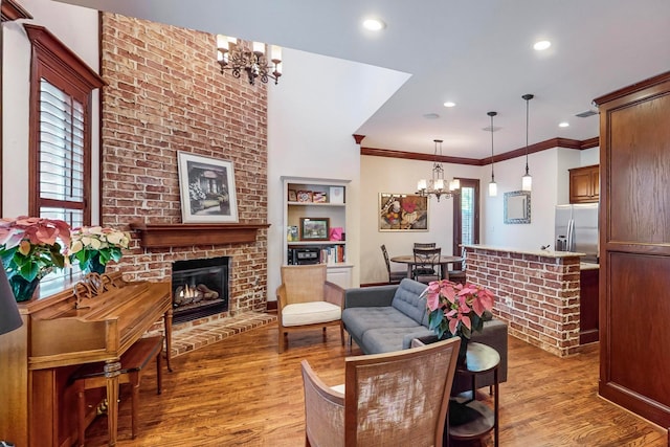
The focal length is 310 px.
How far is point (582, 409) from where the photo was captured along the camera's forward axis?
7.48 ft

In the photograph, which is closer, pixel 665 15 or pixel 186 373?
pixel 665 15

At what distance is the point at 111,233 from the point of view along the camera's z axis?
2.20m

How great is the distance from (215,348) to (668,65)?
17.1ft

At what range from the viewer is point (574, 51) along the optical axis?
262 cm

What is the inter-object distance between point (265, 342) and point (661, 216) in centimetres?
360

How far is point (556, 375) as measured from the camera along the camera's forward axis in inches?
110

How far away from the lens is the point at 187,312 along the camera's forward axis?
3.84 m

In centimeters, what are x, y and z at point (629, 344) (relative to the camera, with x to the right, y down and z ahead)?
(214, 88, 227)

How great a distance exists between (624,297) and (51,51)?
4.48m

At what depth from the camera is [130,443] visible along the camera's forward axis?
1.97m

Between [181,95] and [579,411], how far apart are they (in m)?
4.83

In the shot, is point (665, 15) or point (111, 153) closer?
point (665, 15)

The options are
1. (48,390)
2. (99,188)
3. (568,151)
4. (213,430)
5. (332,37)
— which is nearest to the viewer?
(48,390)

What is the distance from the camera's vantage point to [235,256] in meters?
4.27

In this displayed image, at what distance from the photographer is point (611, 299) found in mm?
2385

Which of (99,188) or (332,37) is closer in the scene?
(332,37)

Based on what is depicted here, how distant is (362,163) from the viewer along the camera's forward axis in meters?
6.28

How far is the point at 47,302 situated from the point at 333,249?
3670 mm

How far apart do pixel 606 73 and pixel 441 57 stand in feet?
5.62

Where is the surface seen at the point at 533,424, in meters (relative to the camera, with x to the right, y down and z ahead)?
(1.34, 1.36, 2.12)

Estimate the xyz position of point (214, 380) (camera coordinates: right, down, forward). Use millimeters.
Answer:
(-1058, 1374, 2742)

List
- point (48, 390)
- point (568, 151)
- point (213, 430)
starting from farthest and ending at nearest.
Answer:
point (568, 151), point (213, 430), point (48, 390)
